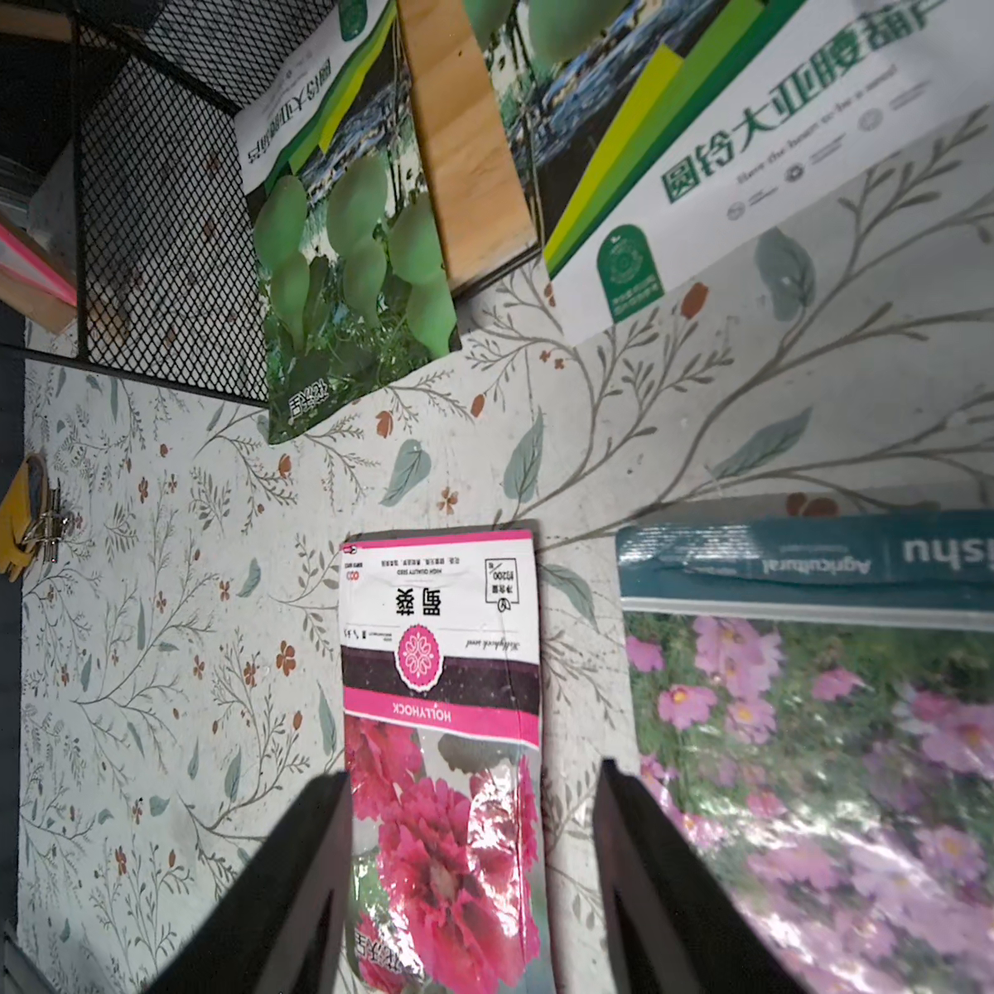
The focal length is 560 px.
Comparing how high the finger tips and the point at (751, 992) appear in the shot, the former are higher.
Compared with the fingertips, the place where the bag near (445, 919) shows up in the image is lower.
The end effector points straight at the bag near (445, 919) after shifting 14 millimeters left and 151 millimeters down.
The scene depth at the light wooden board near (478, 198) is 206 millimeters.
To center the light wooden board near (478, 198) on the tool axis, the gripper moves 2 millimeters left and 85 millimeters up.
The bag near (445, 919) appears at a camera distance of 218 millimeters.
